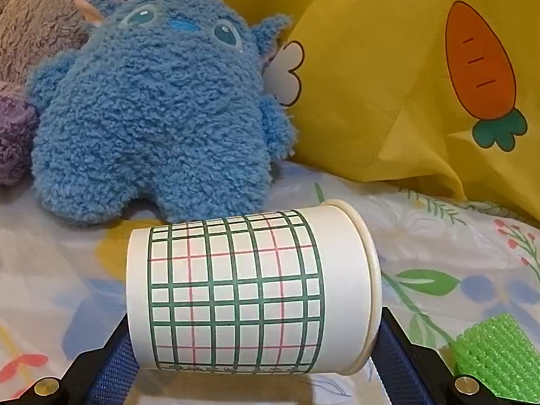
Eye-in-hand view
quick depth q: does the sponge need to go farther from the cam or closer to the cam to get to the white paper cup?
Closer
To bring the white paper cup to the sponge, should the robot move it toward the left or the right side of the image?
Right
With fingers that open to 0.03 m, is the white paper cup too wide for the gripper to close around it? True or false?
True
